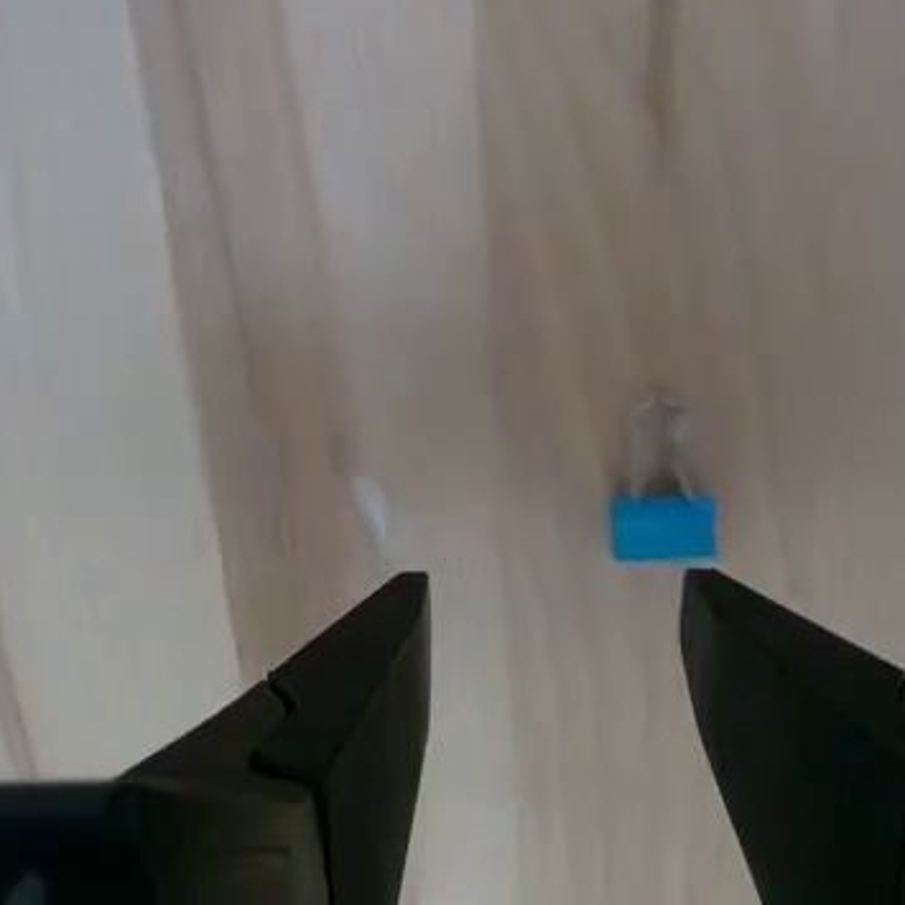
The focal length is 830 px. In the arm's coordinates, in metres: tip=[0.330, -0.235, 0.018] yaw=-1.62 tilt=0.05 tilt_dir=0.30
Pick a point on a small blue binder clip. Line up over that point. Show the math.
Small blue binder clip: at (661, 513)
Spot straight below the gripper: (539, 528)
Error right in the picture ≈ 0.019 m
Error up in the picture ≈ 0.004 m
Picture right, in the arm's axes = (cos(yaw), sin(yaw)) = (cos(-1.62), sin(-1.62)) = (-0.049, -0.999)
Picture up, in the arm's axes = (-sin(yaw), cos(yaw)) = (0.999, -0.049)
Move = error right × picture right + error up × picture up = 0.019 × (-0.049, -0.999) + 0.004 × (0.999, -0.049) = (0.003, -0.019) m
New position = tip + move = (0.330, -0.235) + (0.003, -0.019) = (0.333, -0.254) m
Length of the move = √(0.003² + (-0.019)²) = 0.019 m
Lined up before moving (within 0.02 m)? 0.019 < 0.02, so yes
